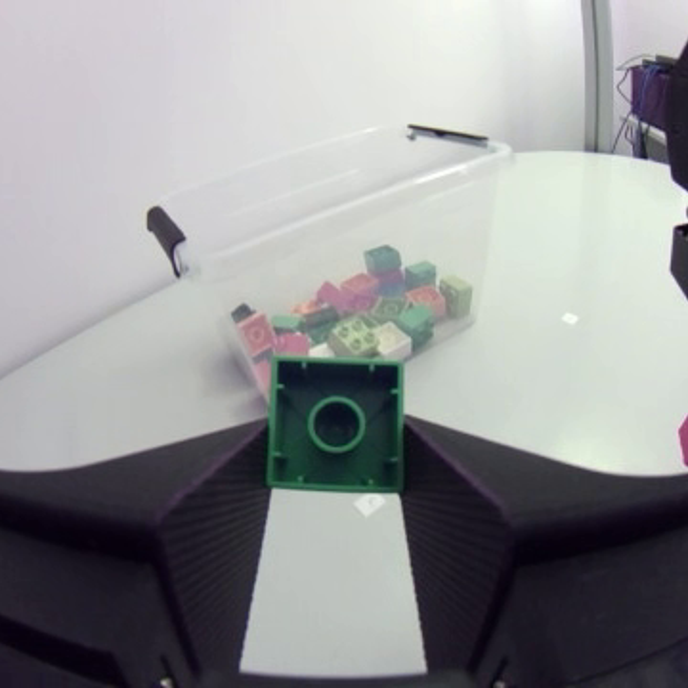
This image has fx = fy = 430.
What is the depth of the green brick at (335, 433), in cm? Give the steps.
Physical span ≈ 3.1 cm
Opposite edges: (333, 489), (338, 359)
Span in the image = √((338 - 333)² + (489 - 359)²) = 130 px
Depth = focal length · physical span / span in the image = 430 · 3.1 / 130 = 10.3 cm
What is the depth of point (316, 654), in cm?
19.8
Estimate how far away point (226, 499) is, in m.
0.065
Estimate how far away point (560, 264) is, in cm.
49.0
